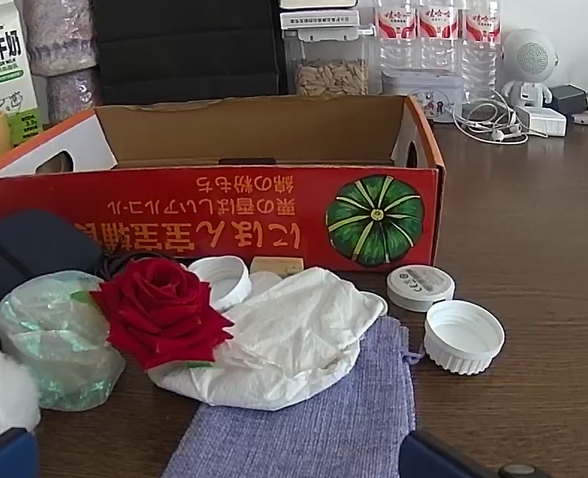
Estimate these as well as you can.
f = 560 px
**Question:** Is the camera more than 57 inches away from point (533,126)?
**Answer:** No.

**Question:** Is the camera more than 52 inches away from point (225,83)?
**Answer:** No.

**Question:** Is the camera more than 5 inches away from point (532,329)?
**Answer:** Yes.

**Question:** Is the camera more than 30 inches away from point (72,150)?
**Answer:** No.

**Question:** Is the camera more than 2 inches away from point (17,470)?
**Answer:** Yes.

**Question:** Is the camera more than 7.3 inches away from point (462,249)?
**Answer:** Yes.

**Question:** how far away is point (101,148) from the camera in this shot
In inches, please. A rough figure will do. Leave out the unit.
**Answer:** 22

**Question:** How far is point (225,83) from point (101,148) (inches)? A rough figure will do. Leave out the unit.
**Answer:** 9

